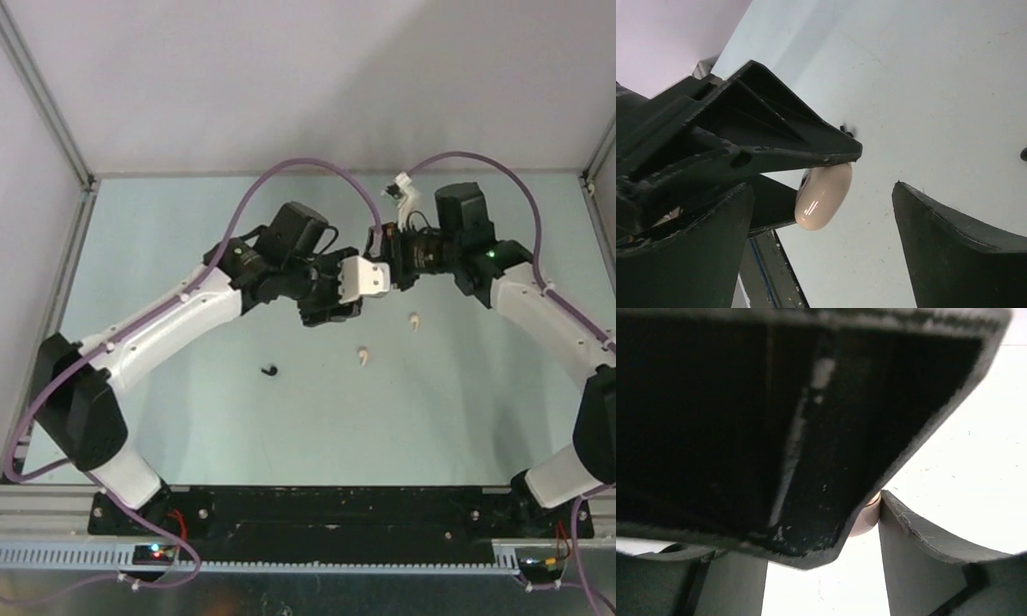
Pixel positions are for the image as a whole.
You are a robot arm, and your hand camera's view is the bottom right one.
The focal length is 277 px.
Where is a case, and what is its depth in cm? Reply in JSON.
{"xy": [868, 516], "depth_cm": 13.3}
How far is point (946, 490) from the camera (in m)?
0.301
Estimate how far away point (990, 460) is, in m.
0.285
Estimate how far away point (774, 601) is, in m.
0.379
